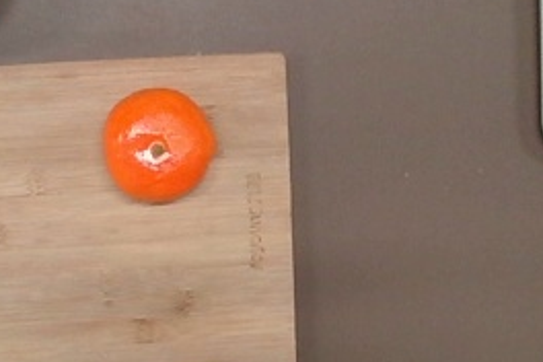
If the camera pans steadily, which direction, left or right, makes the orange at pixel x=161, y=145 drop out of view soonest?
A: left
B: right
B
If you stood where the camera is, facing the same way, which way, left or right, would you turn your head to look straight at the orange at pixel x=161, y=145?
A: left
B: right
A
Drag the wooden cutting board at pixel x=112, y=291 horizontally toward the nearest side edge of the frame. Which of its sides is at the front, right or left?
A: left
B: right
A
